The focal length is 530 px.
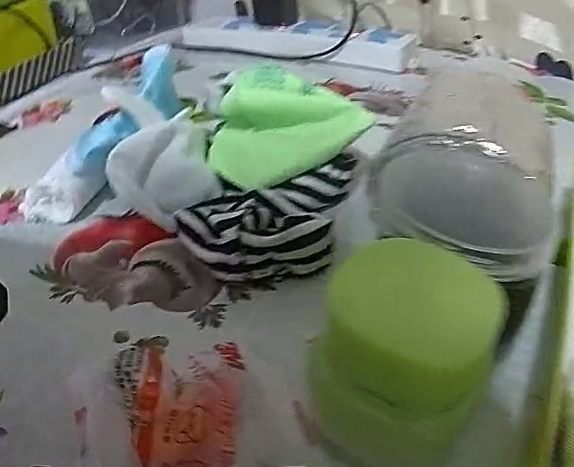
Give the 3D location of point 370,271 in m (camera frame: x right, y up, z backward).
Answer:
(0.024, -0.010, -0.149)

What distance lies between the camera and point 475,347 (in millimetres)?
127

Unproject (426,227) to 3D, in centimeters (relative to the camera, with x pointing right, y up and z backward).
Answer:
(4.6, 0.4, -17.1)

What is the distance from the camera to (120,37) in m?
0.650

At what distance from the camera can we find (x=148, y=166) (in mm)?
249

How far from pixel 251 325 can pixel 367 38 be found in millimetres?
395

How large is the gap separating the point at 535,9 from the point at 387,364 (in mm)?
539

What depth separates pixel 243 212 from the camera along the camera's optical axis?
0.228 m

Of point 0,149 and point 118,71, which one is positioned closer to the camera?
point 0,149

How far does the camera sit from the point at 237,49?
0.564 m

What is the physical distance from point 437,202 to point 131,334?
0.134 m

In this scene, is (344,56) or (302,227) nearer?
(302,227)

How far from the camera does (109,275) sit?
0.804ft

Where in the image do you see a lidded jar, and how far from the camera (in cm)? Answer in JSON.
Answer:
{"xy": [469, 202], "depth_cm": 18.5}

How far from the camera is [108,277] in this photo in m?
0.243

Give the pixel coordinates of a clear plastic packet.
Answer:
(176, 434)

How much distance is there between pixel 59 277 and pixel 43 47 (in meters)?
0.447

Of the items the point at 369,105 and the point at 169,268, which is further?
the point at 369,105

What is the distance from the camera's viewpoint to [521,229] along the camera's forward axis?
172 mm
